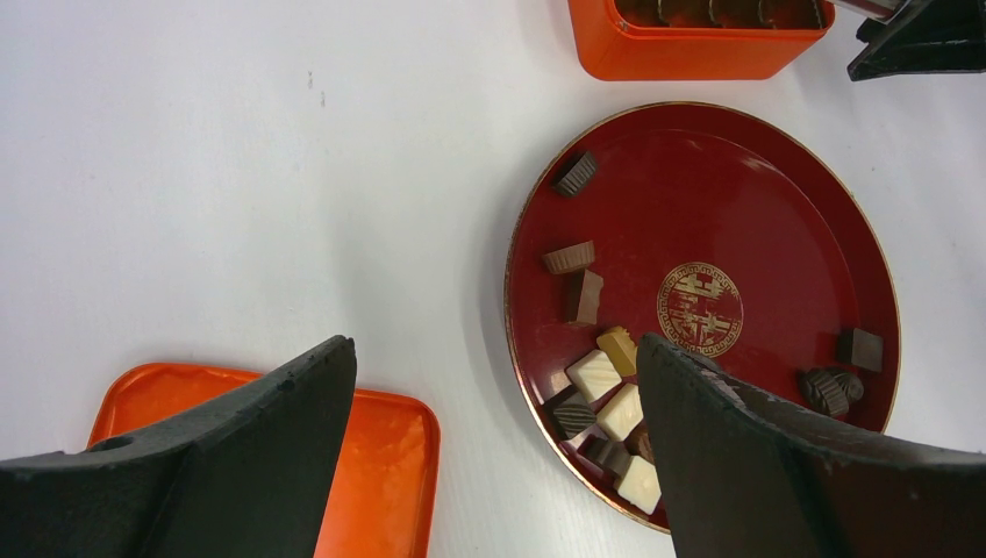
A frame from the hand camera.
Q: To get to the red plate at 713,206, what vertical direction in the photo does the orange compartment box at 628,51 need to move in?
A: down
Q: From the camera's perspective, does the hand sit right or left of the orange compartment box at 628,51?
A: left
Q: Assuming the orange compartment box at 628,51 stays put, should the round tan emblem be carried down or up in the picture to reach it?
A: up
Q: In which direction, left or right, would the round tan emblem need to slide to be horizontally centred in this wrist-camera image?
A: left
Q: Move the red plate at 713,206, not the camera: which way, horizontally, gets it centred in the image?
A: left
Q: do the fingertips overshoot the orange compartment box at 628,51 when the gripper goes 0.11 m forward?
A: no
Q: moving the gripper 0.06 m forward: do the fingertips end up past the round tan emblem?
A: no
